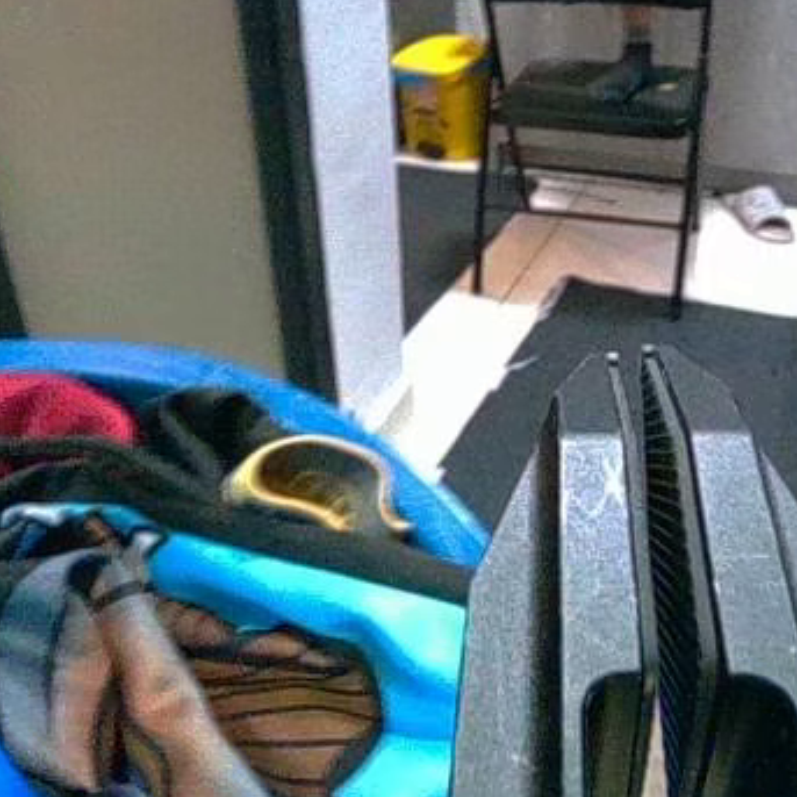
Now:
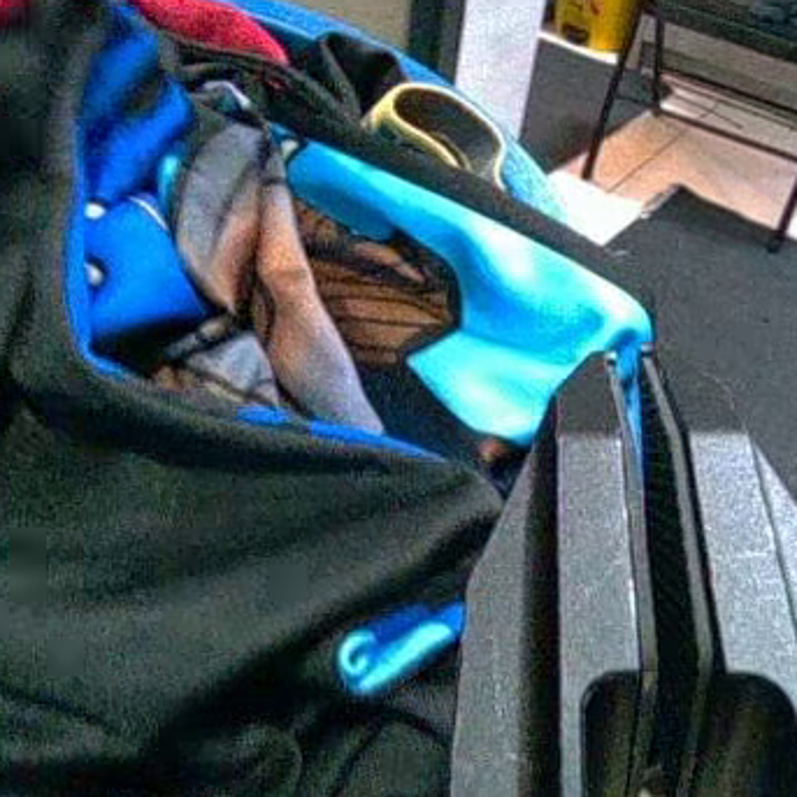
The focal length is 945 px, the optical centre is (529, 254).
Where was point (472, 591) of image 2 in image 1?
on the gripper
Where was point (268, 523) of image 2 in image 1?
out of view
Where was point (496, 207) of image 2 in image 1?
[393, 571]
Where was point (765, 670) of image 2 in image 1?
on the gripper
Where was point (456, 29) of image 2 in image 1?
[313, 197]
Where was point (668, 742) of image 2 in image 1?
on the gripper
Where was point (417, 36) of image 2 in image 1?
[275, 214]
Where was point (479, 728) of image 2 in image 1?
on the gripper
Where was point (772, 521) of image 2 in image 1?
on the gripper
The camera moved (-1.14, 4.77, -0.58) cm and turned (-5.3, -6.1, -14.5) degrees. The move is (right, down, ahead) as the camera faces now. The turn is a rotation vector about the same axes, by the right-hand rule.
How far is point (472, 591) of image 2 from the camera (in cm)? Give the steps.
Same point in image 1: it moves with the camera, so can't triangulate
Depth ≈ 7.7 cm
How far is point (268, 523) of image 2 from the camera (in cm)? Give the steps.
Same point in image 1: out of view, so can't triangulate
Depth ≈ 14.4 cm
